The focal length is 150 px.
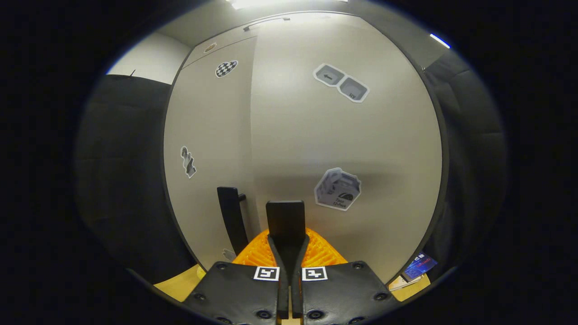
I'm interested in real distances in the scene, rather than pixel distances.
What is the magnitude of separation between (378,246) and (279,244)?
0.150 metres

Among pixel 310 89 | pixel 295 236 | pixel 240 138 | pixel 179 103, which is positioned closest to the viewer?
pixel 295 236

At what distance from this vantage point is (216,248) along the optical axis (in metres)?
0.223

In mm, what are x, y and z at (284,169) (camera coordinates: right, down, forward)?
(-6, 5, 155)

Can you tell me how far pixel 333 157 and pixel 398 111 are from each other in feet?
0.354

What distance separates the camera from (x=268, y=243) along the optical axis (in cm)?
10.2

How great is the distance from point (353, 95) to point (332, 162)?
9.0 centimetres

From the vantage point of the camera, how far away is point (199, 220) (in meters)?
0.221

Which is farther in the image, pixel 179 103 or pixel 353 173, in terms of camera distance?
pixel 179 103

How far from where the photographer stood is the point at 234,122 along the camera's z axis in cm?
18.3

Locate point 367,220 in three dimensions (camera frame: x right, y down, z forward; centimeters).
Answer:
(9.3, 7.6, 14.5)

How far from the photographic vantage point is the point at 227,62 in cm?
18.2

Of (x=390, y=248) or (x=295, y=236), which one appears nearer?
(x=295, y=236)

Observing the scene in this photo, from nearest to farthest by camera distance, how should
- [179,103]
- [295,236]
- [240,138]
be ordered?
1. [295,236]
2. [240,138]
3. [179,103]

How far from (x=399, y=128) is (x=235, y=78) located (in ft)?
0.807

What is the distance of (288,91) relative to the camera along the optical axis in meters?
0.146

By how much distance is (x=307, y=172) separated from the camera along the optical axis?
0.151 metres

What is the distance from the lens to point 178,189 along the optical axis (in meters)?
0.227

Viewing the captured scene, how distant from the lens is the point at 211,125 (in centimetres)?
19.3

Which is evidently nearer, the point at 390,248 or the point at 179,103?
the point at 390,248

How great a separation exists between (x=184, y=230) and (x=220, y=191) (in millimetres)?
239

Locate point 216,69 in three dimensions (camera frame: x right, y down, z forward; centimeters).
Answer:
(-14.1, -20.7, 18.8)

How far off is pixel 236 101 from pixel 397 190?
0.827 ft
